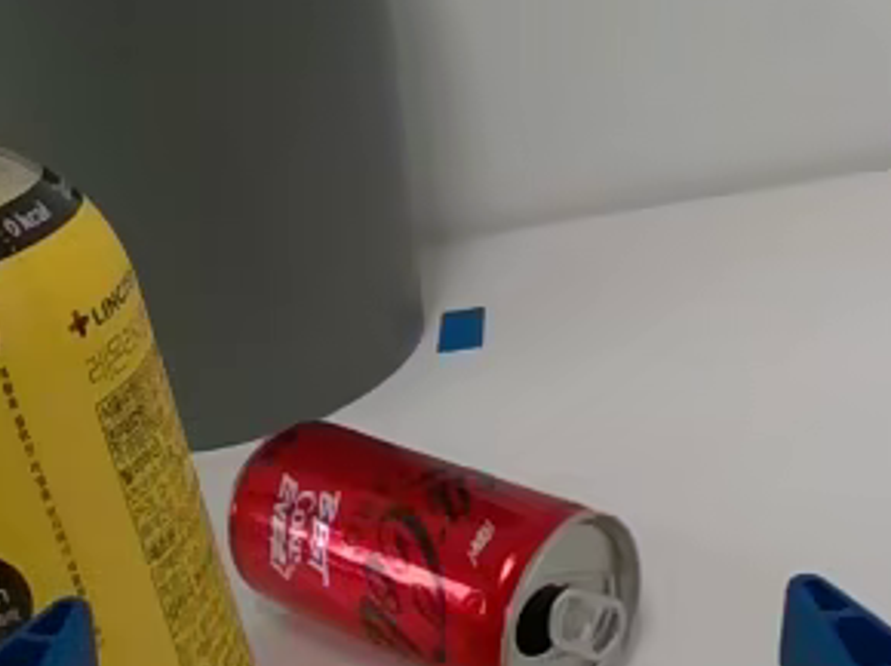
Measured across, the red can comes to 0.05 m.
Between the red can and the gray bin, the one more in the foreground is the red can.
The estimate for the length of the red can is 0.11 m.
